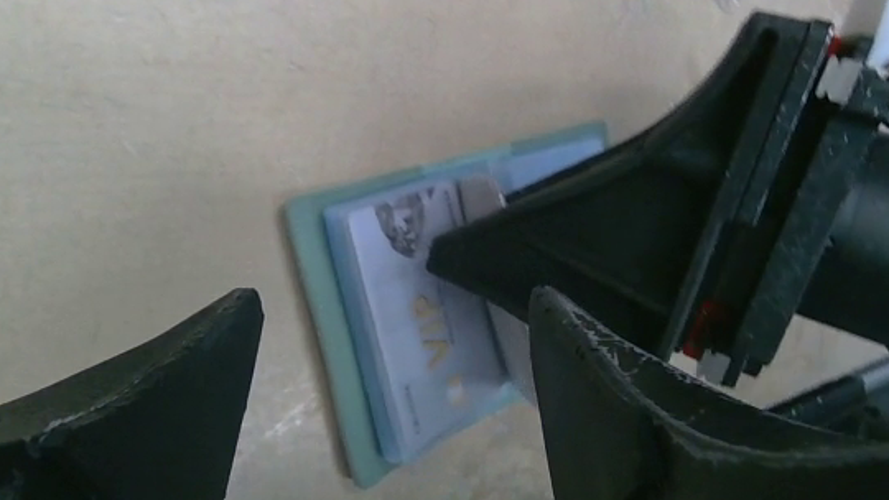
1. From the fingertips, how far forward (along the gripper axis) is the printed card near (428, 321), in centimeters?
Moving straight along its axis, the tool tip reaches the level of the printed card near (428, 321) after 4.1cm.
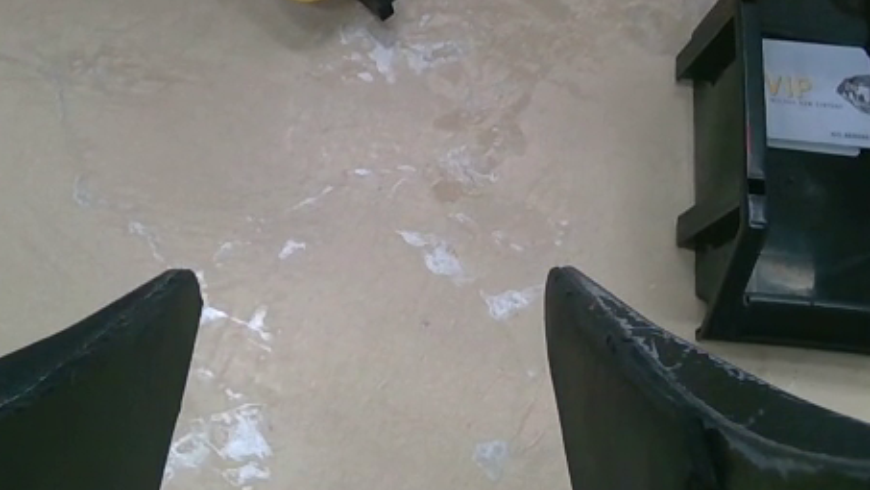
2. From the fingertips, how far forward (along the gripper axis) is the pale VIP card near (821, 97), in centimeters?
Moving straight along its axis, the tool tip reaches the level of the pale VIP card near (821, 97) after 20.5cm.
